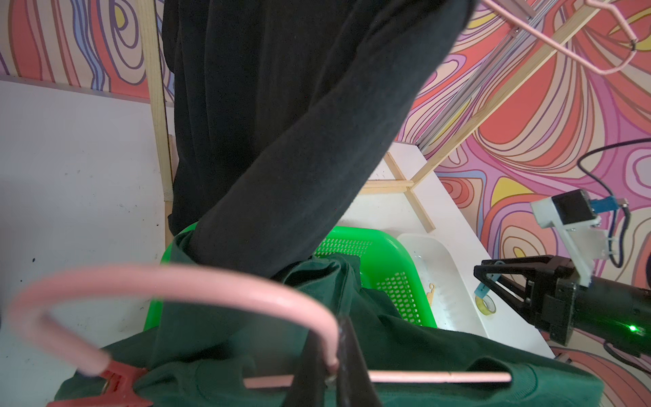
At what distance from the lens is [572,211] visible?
24.5 cm

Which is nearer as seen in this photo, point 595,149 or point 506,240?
point 595,149

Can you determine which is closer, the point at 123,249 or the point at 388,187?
the point at 123,249

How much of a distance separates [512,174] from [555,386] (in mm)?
680

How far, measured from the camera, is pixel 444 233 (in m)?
0.66

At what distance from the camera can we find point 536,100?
641mm

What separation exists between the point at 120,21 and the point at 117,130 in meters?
0.18

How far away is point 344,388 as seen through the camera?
60 millimetres

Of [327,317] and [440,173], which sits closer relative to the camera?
[327,317]

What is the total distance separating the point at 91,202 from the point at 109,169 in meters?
0.06

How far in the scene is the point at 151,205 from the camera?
37.1 cm

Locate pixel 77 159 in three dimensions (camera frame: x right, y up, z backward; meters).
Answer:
(-0.402, 0.061, -0.367)

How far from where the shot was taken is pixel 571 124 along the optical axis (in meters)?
0.58

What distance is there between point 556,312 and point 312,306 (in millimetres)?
323

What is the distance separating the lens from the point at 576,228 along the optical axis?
0.24 metres

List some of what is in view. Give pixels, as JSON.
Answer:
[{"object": "red clothespin", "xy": [112, 384]}, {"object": "pink wire hanger", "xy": [176, 282]}]

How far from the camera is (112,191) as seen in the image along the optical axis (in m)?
0.36

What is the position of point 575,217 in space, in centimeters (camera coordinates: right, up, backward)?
(26.7, -1.7, -24.3)
